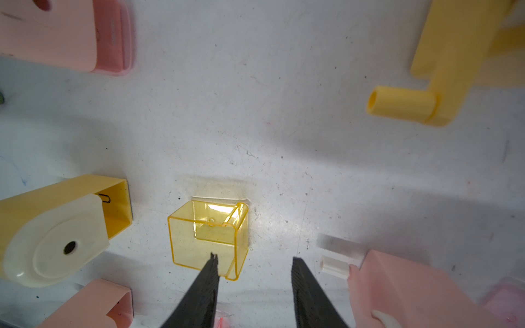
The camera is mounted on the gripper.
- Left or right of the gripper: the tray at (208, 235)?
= left
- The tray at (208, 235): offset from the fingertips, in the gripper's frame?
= Left 4.6 cm / down 4.6 cm / forward 6.4 cm.
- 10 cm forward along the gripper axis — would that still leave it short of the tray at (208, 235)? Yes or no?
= No.
